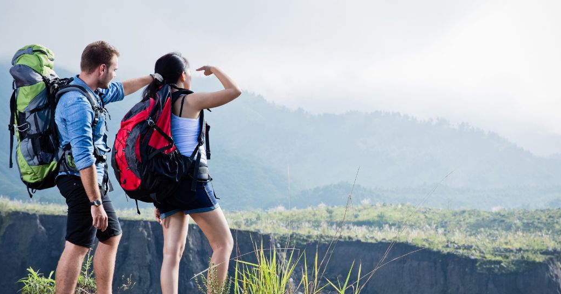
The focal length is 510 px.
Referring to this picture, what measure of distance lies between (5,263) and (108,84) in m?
27.9

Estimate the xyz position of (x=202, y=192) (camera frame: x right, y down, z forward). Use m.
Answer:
(-0.51, 0.30, 3.35)

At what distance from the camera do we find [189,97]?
10.9 feet

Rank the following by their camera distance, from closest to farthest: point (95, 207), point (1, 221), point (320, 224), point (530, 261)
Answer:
point (95, 207) < point (530, 261) < point (1, 221) < point (320, 224)

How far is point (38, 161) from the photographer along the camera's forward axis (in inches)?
134

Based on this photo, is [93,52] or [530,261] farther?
[530,261]

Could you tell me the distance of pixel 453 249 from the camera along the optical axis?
2322 centimetres

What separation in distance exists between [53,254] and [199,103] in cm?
2634

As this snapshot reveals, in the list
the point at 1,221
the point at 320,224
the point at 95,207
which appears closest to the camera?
the point at 95,207

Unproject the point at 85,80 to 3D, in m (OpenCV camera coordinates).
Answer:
(-1.35, -0.46, 3.51)

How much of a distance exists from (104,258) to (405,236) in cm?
2433

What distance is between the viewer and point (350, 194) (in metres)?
3.45

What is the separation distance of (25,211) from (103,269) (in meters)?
27.6

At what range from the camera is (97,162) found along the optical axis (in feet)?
11.5

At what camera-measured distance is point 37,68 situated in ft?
11.3

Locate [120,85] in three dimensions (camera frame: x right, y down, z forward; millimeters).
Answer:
(-1311, -507, 4156)

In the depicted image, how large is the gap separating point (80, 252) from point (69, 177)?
0.51m

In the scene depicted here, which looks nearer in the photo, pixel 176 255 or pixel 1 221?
pixel 176 255

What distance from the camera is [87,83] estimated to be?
350cm

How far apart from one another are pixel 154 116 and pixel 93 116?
46 centimetres

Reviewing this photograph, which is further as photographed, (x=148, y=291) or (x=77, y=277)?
(x=148, y=291)

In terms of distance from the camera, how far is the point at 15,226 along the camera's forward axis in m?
27.5

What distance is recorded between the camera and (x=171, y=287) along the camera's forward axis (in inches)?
131
